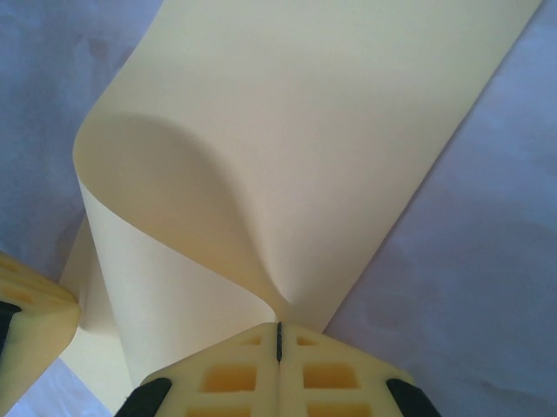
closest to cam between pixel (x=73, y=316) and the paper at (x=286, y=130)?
That's the paper at (x=286, y=130).

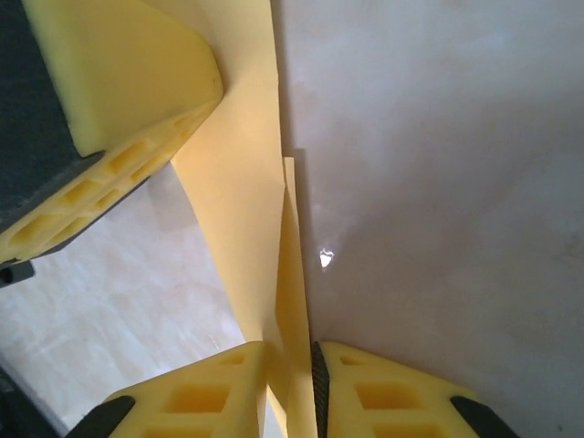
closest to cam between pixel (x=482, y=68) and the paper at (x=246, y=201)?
That's pixel (x=482, y=68).

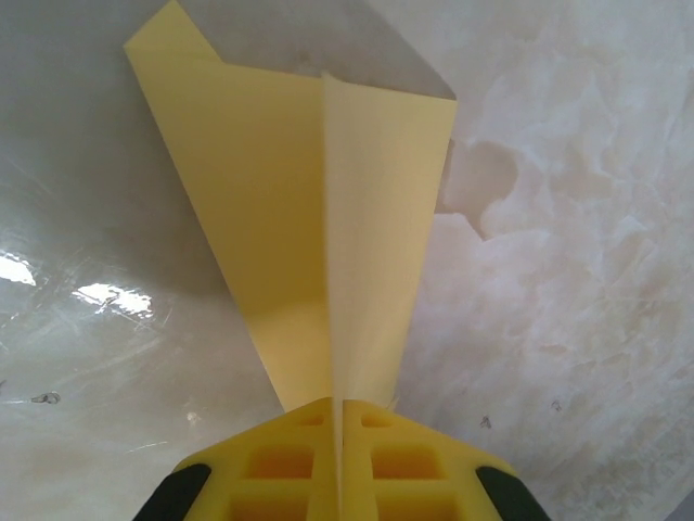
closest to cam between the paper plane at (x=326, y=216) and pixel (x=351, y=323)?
That's the paper plane at (x=326, y=216).

